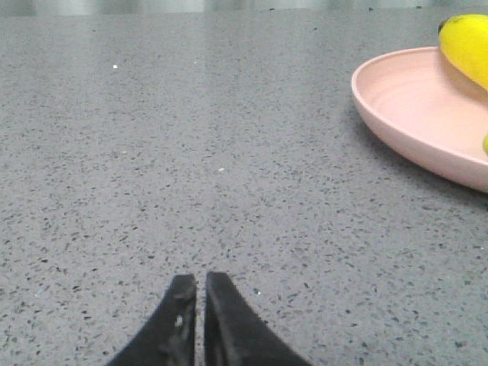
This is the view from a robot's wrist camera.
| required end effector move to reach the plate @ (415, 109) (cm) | 15.7 to the right, 2.0 up, 22.2 forward |
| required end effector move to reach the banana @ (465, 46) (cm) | 19.0 to the right, 6.1 up, 23.2 forward |
